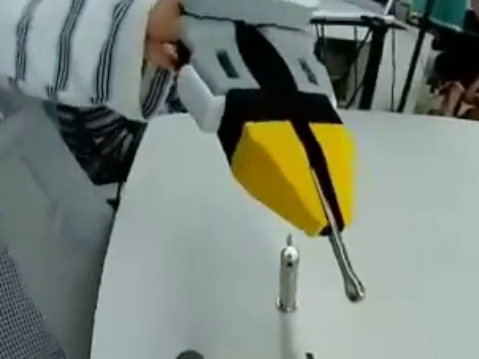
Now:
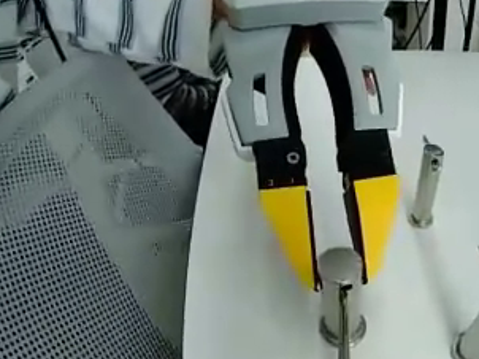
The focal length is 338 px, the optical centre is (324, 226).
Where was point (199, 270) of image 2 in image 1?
[101, 327]
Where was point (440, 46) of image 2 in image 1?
[367, 105]
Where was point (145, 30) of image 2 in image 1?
moved
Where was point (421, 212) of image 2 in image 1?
[285, 293]
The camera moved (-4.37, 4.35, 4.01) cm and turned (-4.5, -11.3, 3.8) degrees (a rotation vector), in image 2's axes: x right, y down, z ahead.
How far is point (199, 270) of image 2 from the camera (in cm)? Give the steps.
Match in image 1: (101, 327)
Lens distortion: too large to triangulate
Depth by eye ≈ 22.2 cm
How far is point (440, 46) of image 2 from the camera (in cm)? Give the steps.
Match in image 1: (367, 105)
Lens distortion: too large to triangulate
Depth by eye ≈ 75.4 cm
